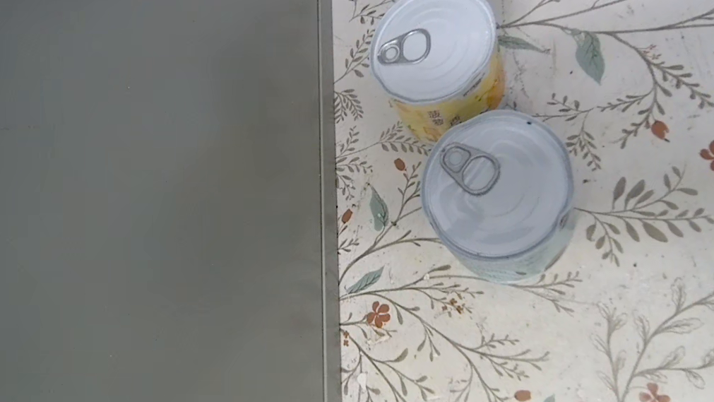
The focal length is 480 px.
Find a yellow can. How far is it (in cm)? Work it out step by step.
Pixel: (438, 69)
Edge pixels: (383, 87), (495, 27)
Apparent span = √((495 - 383)² + (87 - 27)²) = 127 px
Actual span ≈ 7.0 cm
Depth = focal length · actual span / apparent span = 480 · 7.0 / 127 = 26.5 cm
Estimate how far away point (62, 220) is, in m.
0.148
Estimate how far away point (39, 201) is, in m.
0.142
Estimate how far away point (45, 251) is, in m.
0.141
